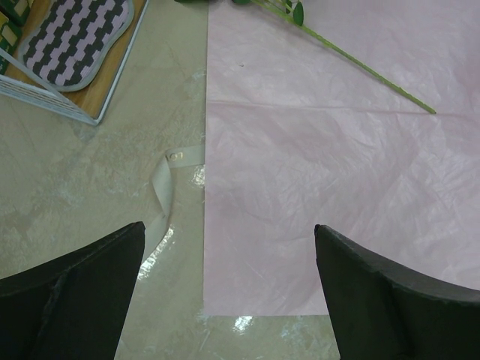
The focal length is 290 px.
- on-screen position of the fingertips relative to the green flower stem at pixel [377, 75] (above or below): Below.
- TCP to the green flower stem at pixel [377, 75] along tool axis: 30 centimeters.
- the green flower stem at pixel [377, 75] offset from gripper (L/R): Right 19 centimeters.
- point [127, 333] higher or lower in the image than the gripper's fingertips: Lower.
